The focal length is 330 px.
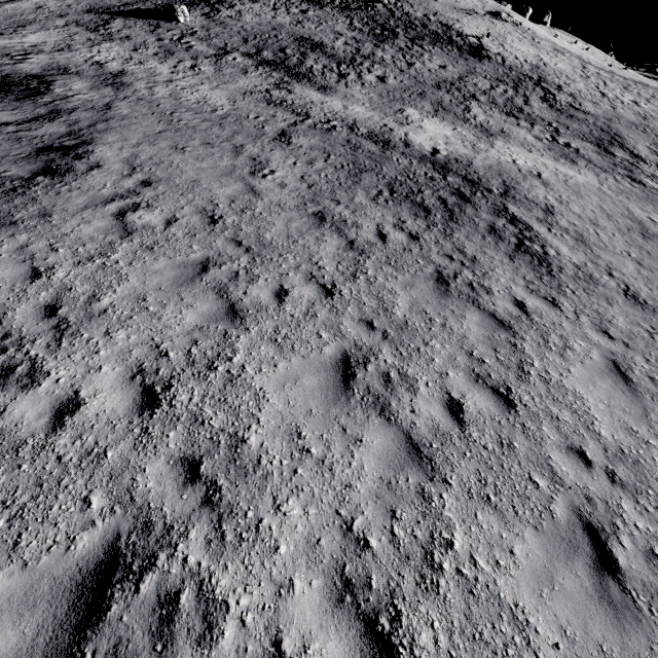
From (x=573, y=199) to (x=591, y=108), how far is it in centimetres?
2064

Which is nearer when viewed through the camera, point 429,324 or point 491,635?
point 491,635

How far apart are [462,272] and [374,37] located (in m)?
35.8

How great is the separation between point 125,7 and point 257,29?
38.5 feet

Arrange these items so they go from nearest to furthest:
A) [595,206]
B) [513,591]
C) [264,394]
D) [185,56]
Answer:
1. [513,591]
2. [264,394]
3. [595,206]
4. [185,56]

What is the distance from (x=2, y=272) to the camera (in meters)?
6.35

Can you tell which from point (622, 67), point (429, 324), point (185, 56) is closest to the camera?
point (429, 324)

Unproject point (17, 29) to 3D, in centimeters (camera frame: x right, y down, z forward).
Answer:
(-2096, -2020, 2217)

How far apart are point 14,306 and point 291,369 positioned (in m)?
4.99

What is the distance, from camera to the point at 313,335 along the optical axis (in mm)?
6332

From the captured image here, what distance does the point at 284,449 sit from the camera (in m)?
4.57

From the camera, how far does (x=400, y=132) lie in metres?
17.7

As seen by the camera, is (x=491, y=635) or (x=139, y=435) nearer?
(x=491, y=635)

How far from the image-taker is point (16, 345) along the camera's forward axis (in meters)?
5.19

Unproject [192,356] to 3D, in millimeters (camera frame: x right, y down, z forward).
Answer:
(-2295, 459, 5543)

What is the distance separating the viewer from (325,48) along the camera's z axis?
27.8 metres

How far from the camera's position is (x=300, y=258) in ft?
27.0

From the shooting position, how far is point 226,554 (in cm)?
360

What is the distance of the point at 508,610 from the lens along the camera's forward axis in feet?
11.8

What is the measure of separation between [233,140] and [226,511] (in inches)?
549

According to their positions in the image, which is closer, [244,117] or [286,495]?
[286,495]

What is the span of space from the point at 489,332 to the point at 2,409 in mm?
8373

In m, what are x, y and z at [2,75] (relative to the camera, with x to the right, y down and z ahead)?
(-15.56, -12.08, 15.68)
